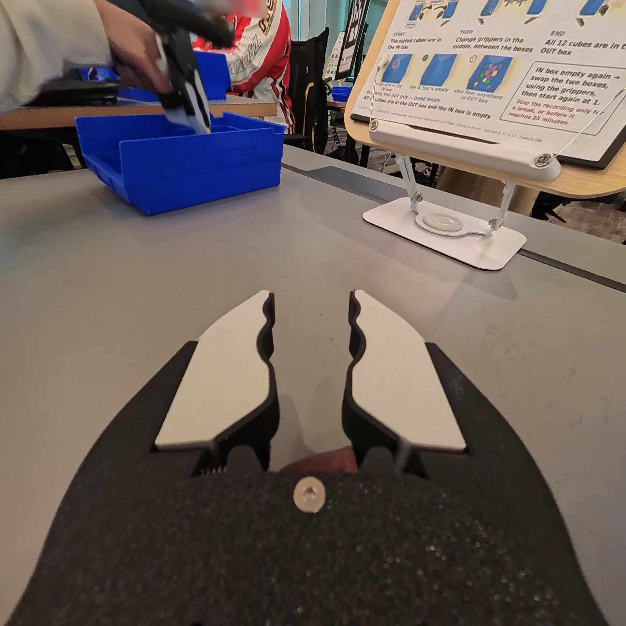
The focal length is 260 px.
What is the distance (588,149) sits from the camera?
23.3 centimetres

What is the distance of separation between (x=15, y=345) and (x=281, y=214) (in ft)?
1.17

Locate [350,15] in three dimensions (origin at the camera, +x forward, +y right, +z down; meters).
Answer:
(1.033, 0.149, -1.170)

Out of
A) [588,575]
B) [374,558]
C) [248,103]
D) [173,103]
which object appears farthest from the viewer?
[248,103]

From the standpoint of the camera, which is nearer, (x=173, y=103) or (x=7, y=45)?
(x=7, y=45)

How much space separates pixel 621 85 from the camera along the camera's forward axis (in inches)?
8.76

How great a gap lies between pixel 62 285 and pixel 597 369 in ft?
1.72

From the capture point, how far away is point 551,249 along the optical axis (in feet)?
1.31

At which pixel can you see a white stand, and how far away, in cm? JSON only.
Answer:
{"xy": [447, 233], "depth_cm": 40.3}

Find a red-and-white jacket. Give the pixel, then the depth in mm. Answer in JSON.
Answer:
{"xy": [260, 57], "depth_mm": 1063}

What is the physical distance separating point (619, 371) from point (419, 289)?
0.18 metres

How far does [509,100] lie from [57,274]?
51.0 cm

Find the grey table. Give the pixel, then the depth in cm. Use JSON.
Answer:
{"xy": [237, 257], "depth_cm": 33.6}

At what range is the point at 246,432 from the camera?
0.219ft

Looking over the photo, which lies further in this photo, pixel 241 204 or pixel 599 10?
pixel 241 204

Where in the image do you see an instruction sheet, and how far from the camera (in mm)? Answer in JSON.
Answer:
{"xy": [491, 67], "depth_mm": 273}

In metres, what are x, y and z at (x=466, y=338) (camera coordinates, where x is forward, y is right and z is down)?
(0.253, 0.147, 0.025)

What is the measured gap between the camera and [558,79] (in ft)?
0.80

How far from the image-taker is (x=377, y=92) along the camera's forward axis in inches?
13.63

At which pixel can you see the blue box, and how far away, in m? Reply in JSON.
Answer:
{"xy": [189, 162], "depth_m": 0.398}

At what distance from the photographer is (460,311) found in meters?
0.28

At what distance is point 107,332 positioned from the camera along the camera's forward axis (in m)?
0.23
